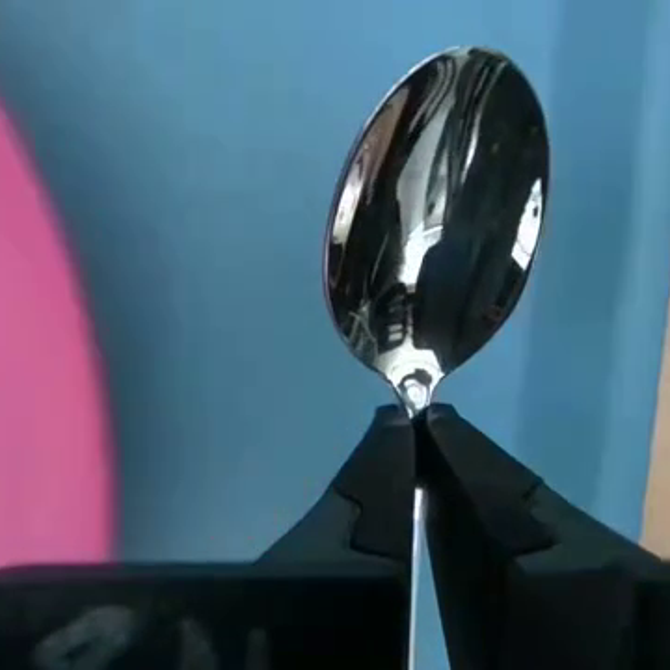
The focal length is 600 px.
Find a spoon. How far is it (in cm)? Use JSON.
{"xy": [438, 205], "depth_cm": 9.7}
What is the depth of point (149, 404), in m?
0.14
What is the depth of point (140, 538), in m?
0.14
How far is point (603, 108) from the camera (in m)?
0.13
